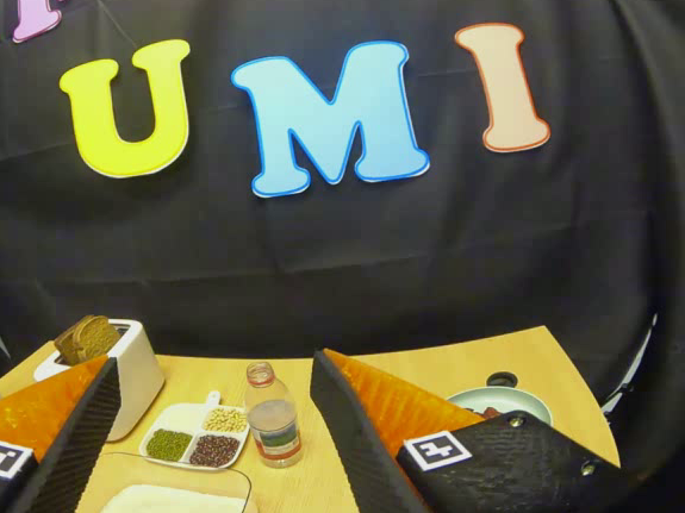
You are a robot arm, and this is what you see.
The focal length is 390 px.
(1) Need depth of the spot at [217, 116] from the camera.
A) 664 millimetres
B) 332 millimetres
Solution: A)
(2) Distance of the spot at [241, 270] from the lens?
A) 755 millimetres
B) 376 millimetres
Solution: A)
(3) Say the depth of the spot at [168, 23].
A) 1201 millimetres
B) 2435 millimetres
C) 592 millimetres
D) 4938 millimetres
Solution: C)
(4) Checking: how far is the spot at [156, 161] from my camera right now?
A) 1058 millimetres
B) 670 millimetres
C) 2636 millimetres
D) 1670 millimetres
Solution: B)
